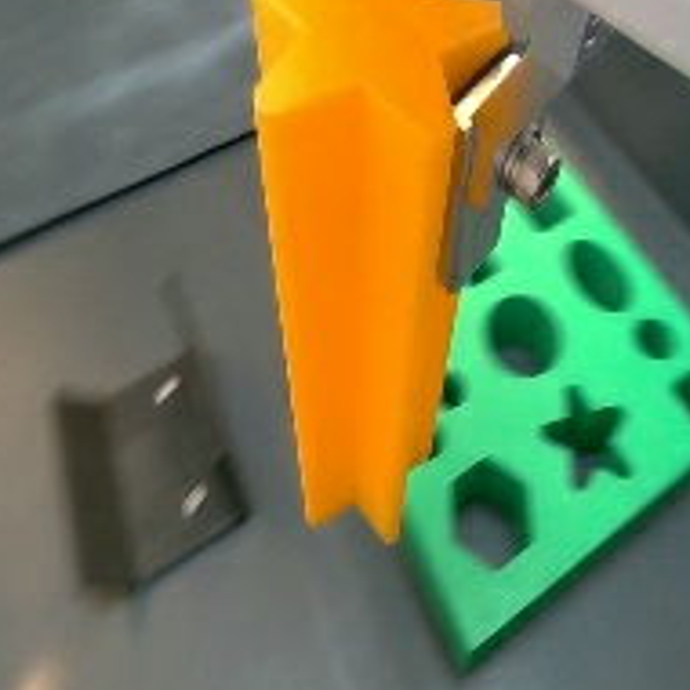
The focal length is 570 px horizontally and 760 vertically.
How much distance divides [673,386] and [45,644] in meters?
0.43

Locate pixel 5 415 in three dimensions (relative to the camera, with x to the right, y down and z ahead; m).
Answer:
(-0.267, 0.041, 0.461)

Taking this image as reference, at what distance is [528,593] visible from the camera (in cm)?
32.1

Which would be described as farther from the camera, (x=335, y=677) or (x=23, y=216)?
(x=23, y=216)

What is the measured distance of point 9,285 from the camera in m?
0.52

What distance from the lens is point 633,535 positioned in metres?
0.38

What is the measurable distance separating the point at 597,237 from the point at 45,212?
489 mm

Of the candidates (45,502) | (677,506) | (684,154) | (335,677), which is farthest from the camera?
(684,154)

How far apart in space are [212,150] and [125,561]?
31.1 centimetres

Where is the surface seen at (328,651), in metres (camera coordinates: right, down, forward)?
(-0.010, 0.145, 0.367)

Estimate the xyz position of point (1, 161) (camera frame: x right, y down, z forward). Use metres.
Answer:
(-0.315, -0.127, 0.528)

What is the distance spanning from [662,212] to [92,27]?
548 mm

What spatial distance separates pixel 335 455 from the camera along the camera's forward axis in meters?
0.21

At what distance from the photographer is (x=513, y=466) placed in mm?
353

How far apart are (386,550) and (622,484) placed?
0.15 meters

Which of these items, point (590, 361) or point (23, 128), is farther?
point (23, 128)

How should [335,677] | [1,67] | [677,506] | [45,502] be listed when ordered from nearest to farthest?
[335,677]
[677,506]
[45,502]
[1,67]

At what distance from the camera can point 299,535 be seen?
1.311 ft

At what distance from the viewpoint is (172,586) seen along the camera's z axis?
1.289 feet

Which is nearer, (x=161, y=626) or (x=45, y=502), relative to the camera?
(x=161, y=626)

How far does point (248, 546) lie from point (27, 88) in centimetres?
38.5

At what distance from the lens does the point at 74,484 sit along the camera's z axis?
0.39 metres

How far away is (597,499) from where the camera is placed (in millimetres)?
340
